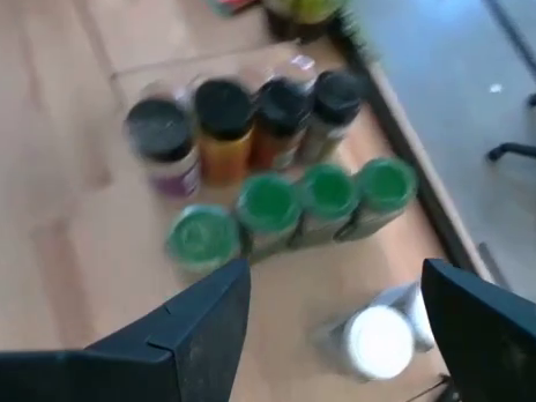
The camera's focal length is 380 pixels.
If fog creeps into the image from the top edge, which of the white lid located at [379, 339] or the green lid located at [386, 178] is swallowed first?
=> the green lid
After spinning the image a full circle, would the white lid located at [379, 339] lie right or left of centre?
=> right
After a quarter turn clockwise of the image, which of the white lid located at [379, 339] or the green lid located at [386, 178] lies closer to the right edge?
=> the green lid
